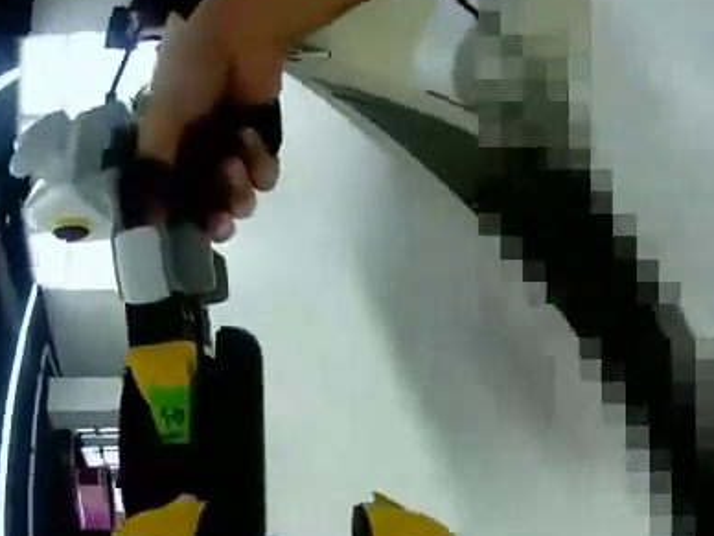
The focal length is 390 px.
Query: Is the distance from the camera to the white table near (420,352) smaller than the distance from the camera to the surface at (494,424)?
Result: no
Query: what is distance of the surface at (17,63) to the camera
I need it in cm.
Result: Somewhere near 261.9 cm.
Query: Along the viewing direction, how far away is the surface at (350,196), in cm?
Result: Close to 26.1 cm.
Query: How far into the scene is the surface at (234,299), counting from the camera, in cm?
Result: It's about 50.5 cm away.
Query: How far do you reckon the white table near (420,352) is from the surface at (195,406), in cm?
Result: That's roughly 11.4 cm.
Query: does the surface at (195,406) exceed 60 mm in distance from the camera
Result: yes
